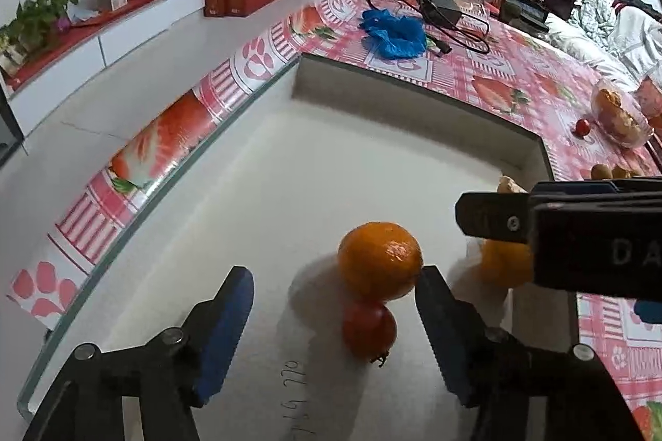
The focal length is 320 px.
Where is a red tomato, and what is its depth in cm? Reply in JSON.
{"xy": [368, 330], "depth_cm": 11.7}
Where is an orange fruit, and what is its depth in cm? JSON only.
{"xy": [380, 258], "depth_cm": 12.0}
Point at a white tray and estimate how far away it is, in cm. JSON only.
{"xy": [336, 148], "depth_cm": 21.5}
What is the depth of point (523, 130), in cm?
21.2
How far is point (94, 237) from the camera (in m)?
0.128
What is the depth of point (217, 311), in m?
0.085
